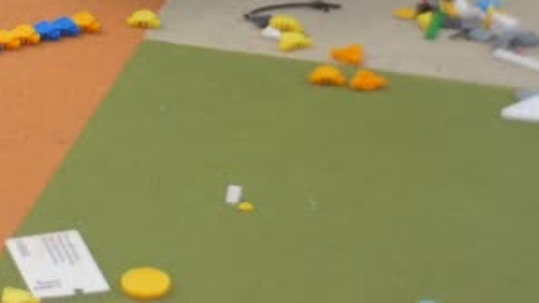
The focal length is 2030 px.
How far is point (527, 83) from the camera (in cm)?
172.8
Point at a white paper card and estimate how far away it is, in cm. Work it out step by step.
Pixel: (56, 264)
Edge pixels: (6, 246), (107, 284)
Apparent span = sqrt((107 - 6)^2 + (284 - 246)^2) = 108 px
True span: about 7.9 cm
Distance = focal length * true span / apparent span = 2030 * 7.9 / 108 = 148.5 cm
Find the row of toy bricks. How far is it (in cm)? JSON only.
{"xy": [11, 38], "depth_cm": 175.4}
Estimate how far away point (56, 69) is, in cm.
173.0
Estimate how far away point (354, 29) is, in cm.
180.7
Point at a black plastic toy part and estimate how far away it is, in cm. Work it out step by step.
Pixel: (265, 15)
Edge pixels: (242, 17), (338, 4)
Apparent span = sqrt((338 - 242)^2 + (17 - 4)^2) = 97 px
True span: about 8.6 cm
Distance = focal length * true span / apparent span = 2030 * 8.6 / 97 = 180.0 cm
